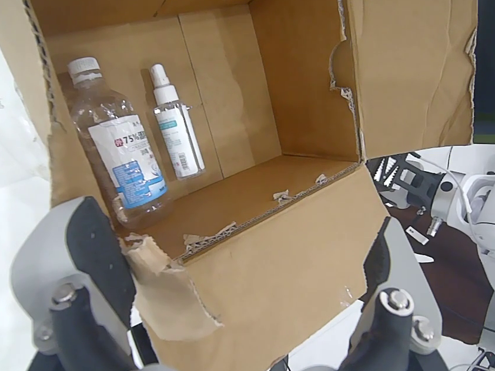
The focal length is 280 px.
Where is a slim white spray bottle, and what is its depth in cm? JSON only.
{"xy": [174, 127], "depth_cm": 33.3}
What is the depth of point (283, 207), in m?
0.28
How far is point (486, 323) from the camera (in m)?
0.59
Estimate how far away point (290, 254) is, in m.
0.27
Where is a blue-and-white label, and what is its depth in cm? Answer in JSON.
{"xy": [124, 158], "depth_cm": 28.3}
